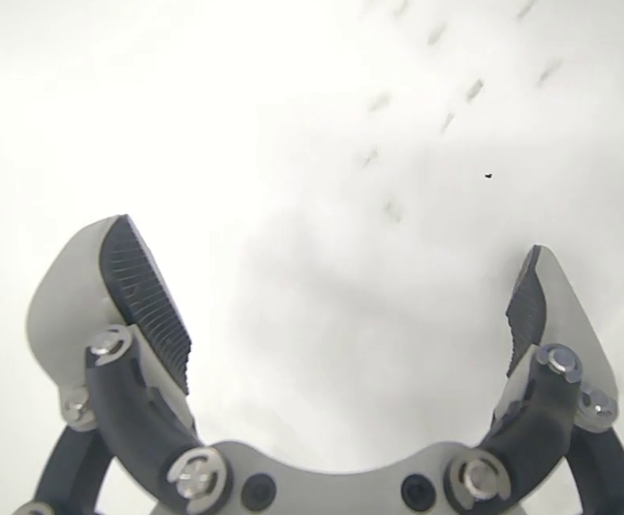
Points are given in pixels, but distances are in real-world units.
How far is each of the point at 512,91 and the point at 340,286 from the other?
96 millimetres

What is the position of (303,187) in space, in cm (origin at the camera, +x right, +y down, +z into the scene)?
(-0.4, -3.0, 15.9)

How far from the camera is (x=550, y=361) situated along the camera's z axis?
0.252 feet

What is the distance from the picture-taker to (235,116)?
17.1 centimetres

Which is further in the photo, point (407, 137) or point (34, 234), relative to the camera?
point (34, 234)

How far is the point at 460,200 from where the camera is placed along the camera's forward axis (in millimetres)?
131

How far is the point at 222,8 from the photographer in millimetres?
168

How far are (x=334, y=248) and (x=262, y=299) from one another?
0.04 m

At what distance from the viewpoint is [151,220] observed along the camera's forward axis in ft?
0.66

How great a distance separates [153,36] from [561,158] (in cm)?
19.7

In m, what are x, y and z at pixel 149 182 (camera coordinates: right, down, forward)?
(-0.084, -0.039, 0.199)

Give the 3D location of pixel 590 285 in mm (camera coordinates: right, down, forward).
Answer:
(92, 10, 116)

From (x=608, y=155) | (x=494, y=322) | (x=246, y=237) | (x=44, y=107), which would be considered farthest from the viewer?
(x=44, y=107)

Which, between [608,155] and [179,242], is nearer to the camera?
[608,155]

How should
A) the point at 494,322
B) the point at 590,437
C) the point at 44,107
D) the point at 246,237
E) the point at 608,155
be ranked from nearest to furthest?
the point at 590,437, the point at 608,155, the point at 494,322, the point at 246,237, the point at 44,107

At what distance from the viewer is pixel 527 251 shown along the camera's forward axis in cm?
12.4

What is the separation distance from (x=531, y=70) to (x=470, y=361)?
10.5 centimetres

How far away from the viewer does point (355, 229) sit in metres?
0.15

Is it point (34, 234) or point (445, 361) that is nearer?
point (445, 361)

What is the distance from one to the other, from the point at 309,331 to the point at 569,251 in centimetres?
10.4

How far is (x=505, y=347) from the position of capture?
0.13 m

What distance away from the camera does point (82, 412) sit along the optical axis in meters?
0.08

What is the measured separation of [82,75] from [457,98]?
0.685 ft
